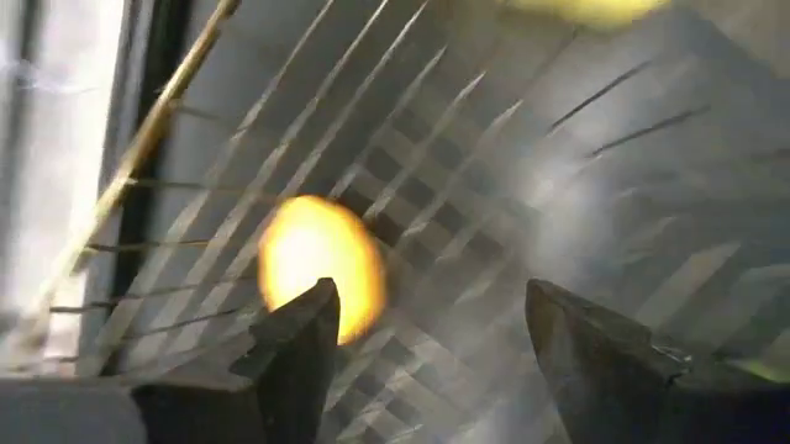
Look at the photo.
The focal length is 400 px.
The axial distance from the jaws to the yellow fruit at (316, 244) is 3.1 inches.
Seen from the wrist camera, the yellow fruit at (316, 244) is offset from the fingertips by 1.9 inches to the left.
